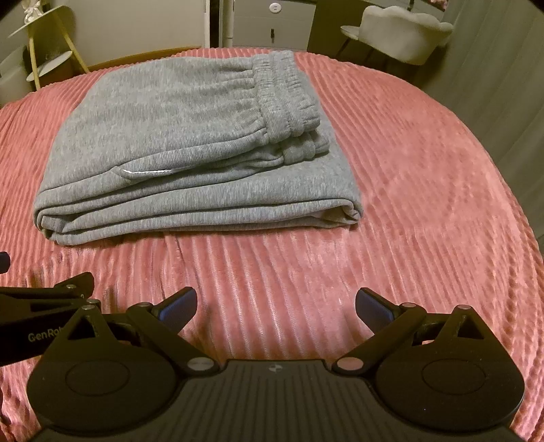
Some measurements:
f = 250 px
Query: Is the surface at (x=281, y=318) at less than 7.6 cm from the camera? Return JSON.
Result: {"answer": false}
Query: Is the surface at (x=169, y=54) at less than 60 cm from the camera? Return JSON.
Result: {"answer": false}
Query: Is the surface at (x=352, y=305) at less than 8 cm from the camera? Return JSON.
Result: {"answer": false}
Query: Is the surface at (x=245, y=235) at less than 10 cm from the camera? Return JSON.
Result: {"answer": false}
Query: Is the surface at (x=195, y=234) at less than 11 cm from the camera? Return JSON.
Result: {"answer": false}
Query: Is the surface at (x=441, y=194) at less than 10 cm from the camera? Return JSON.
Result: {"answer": false}
